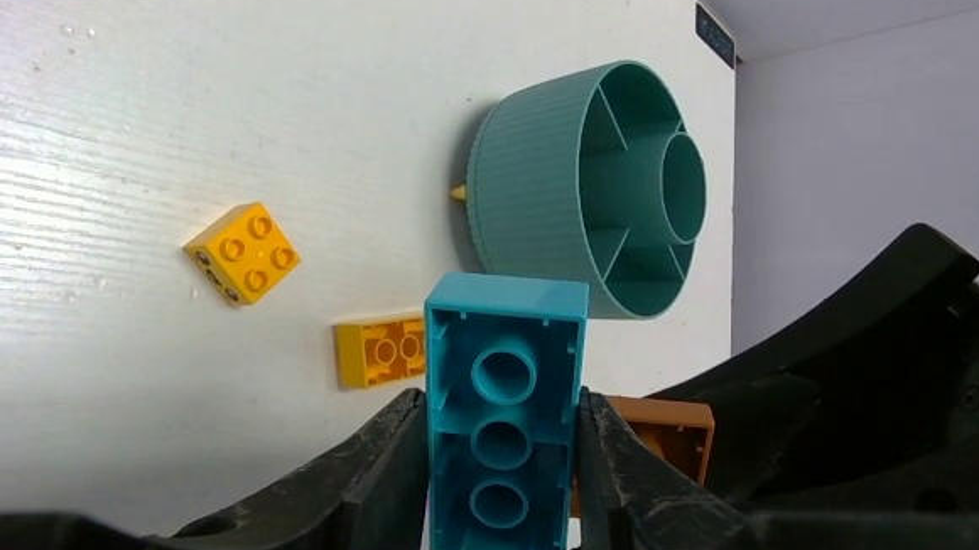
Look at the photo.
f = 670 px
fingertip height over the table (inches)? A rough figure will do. Roughly 7 inches.
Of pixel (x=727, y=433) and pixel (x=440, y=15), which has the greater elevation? Pixel (x=727, y=433).
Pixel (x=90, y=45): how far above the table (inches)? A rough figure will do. Roughly 0 inches.
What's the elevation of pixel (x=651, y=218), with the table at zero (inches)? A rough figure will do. Roughly 4 inches.
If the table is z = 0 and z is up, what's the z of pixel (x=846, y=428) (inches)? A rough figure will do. Roughly 9 inches.
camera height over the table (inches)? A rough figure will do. Roughly 11 inches.
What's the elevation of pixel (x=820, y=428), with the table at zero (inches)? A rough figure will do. Roughly 9 inches.
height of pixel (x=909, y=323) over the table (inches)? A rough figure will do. Roughly 10 inches.
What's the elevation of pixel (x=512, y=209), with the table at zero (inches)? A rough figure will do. Roughly 2 inches.
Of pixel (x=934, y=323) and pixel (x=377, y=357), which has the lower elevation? Pixel (x=377, y=357).
